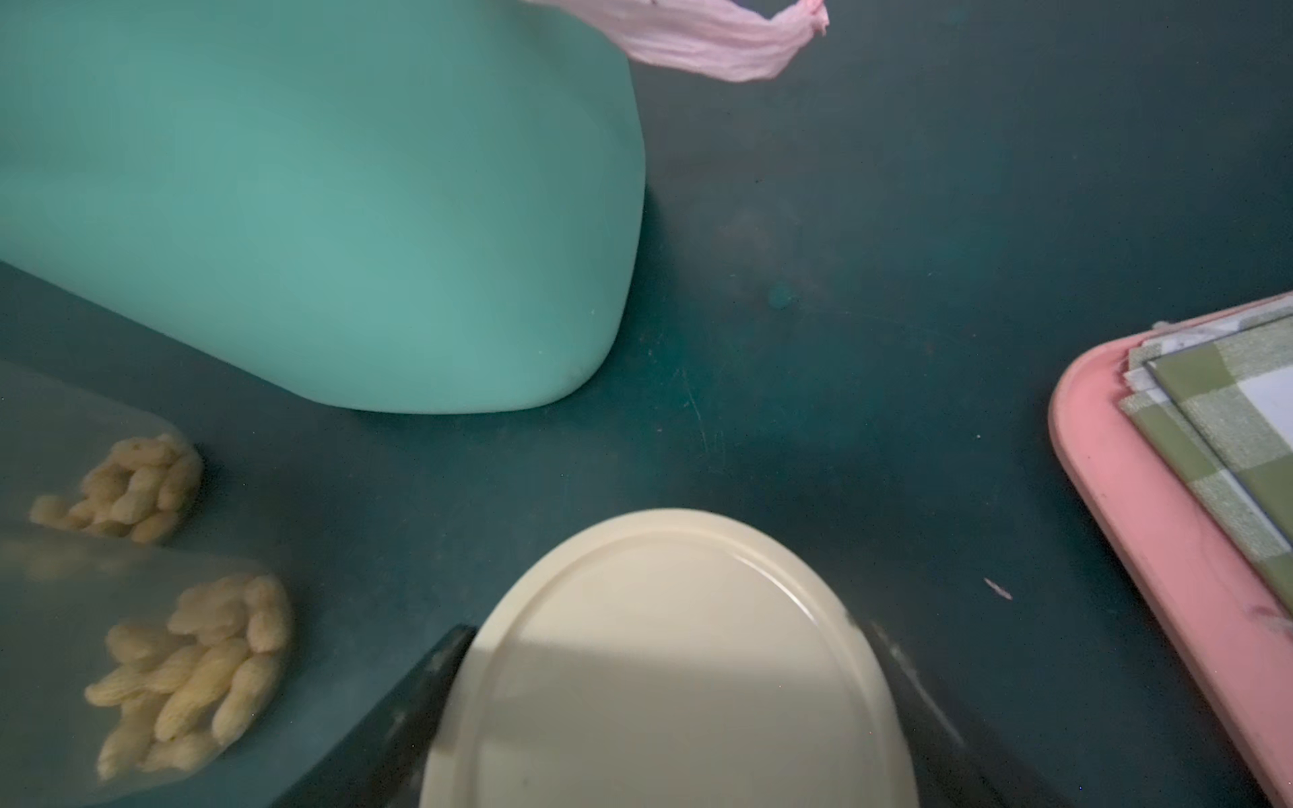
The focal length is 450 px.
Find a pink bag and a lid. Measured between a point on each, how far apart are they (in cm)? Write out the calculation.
Pink bag: at (711, 38), depth ≈ 12.0 cm
Lid: at (671, 671), depth ≈ 8.3 cm
Gap across the image ≈ 13.6 cm
Depth gap = 12.0 - 8.3 = 3.7 cm
Straight-line distance = √(gap across the image² + depth gap²) = √(13.6² + 3.7²) = 14.1 cm
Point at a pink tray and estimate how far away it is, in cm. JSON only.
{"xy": [1192, 596], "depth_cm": 13.5}
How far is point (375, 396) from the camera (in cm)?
19.9
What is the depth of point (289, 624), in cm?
18.8
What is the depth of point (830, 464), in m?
0.181
